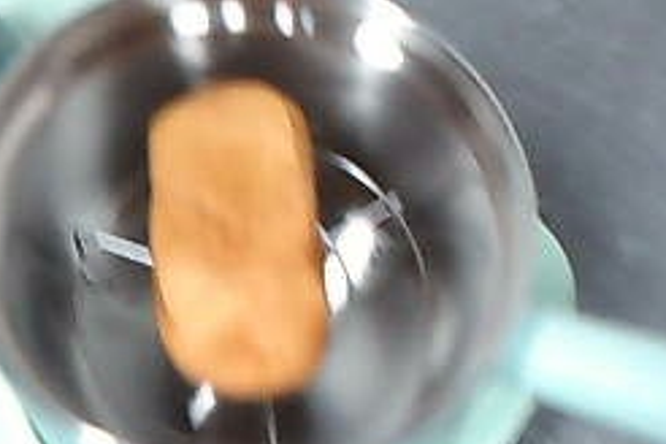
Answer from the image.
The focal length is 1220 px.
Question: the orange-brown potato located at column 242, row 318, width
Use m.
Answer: Just about 0.045 meters.

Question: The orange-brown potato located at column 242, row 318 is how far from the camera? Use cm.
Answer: The orange-brown potato located at column 242, row 318 sits about 33.1 centimeters away.

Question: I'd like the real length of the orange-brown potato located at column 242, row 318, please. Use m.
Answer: 0.093 meters, roughly.

